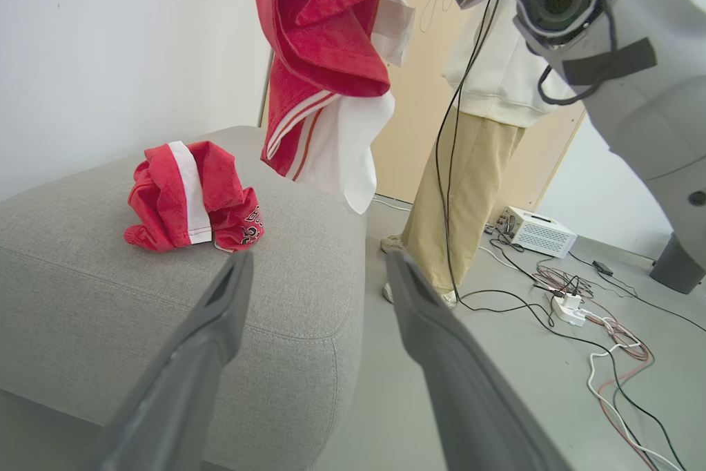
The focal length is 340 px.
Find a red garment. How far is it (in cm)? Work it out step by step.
Location: (190, 200)
Endpoints: (129, 196), (255, 196)
Size in pixels = 255 - 129 = 126 px
True size: about 14.7 cm
Distance = focal length * true size / size in pixels = 340 * 14.7 / 126 = 39.7 cm
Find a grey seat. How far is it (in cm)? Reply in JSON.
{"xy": [67, 302], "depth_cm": 39.3}
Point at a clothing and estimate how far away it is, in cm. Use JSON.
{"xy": [487, 141], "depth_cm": 92.1}
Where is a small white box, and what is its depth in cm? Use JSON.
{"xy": [533, 231], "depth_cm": 207.9}
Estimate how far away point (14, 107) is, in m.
0.61
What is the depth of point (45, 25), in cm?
62.0
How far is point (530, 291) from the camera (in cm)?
152.8
